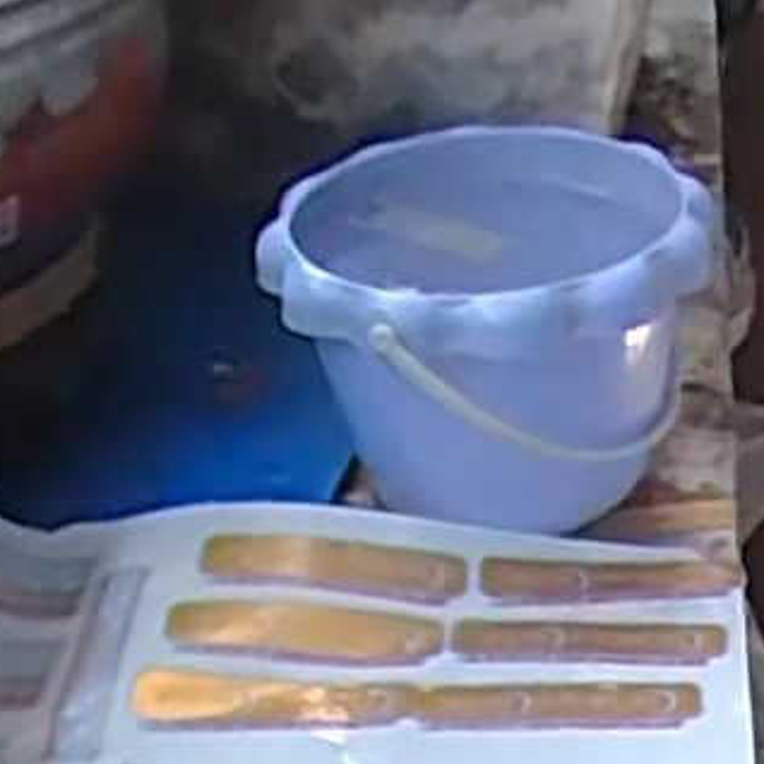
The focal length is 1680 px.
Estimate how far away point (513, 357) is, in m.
0.56
